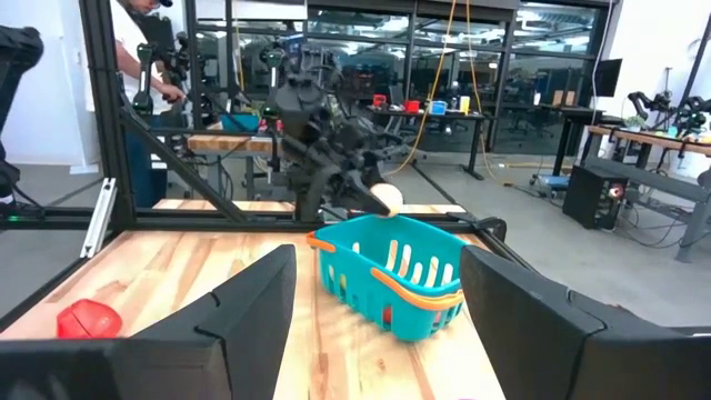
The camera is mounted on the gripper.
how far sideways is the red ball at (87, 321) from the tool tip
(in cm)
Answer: The side-to-side move that centers the gripper on the red ball at (87, 321) is 30.0 cm left.
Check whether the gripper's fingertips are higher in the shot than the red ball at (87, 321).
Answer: Yes.
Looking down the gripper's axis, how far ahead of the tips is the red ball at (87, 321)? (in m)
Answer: Ignoring sideways offset, the red ball at (87, 321) is ahead of the fingertips along the tool axis by 0.215 m.
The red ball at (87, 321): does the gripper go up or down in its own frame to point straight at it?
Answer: For pointing at the red ball at (87, 321), the required vertical shift in the gripper's own frame is down.
